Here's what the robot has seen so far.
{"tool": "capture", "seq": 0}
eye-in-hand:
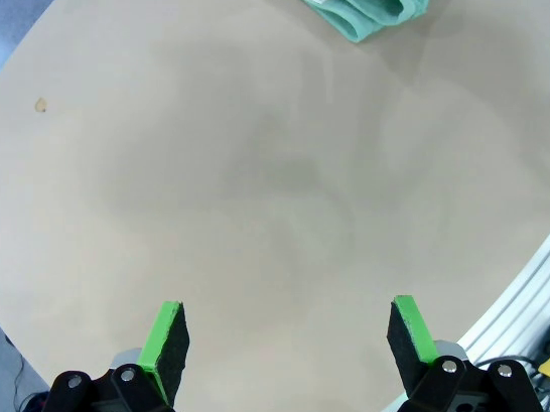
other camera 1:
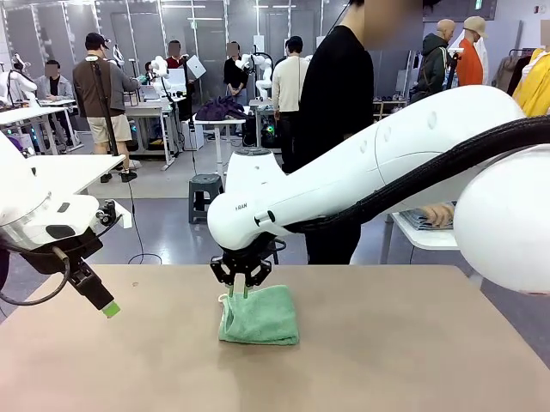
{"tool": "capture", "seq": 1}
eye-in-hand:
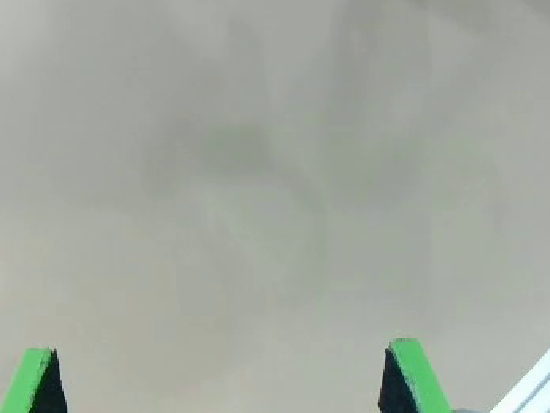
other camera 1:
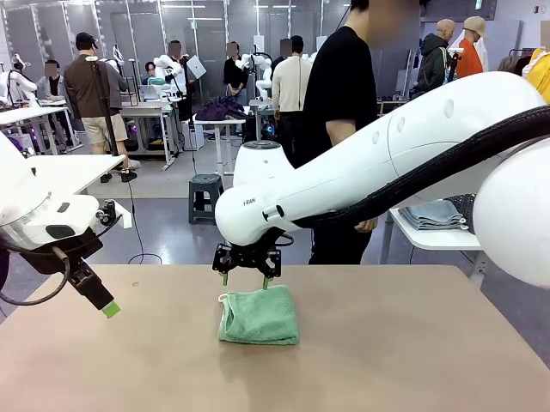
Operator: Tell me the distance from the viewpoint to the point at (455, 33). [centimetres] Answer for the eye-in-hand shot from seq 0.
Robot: 30.7
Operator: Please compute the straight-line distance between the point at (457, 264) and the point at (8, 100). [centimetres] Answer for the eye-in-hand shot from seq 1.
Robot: 28.4
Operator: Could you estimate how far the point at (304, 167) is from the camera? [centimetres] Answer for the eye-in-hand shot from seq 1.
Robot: 32.5
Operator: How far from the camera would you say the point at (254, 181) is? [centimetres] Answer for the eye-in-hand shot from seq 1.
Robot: 32.4
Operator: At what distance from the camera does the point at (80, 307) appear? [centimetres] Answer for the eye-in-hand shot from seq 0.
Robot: 34.4
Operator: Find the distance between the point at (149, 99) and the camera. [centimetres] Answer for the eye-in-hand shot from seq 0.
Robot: 32.9
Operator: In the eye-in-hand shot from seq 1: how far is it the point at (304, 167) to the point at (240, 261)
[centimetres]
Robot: 6.4
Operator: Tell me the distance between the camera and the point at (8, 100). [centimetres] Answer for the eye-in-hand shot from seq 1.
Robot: 31.3
